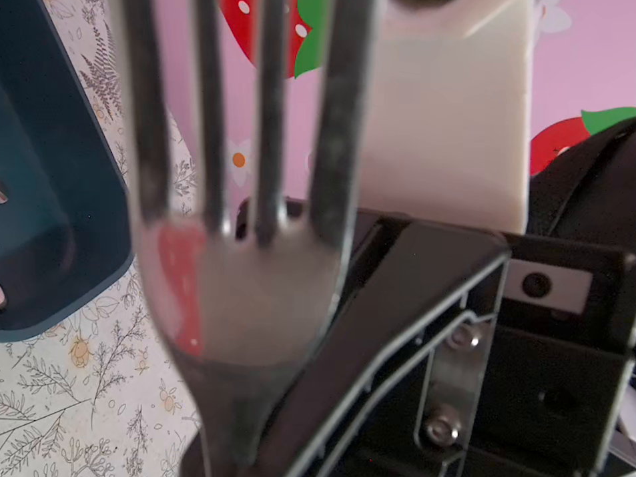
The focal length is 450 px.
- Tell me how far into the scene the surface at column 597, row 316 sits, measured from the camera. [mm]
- Approximately 113 mm.
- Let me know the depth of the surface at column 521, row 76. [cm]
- Approximately 10.9 cm.
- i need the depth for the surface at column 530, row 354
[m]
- Approximately 0.114 m.
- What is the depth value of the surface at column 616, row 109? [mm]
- Approximately 500 mm.
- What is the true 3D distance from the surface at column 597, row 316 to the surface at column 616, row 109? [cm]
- Approximately 46.1 cm.
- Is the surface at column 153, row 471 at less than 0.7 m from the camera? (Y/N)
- Y.
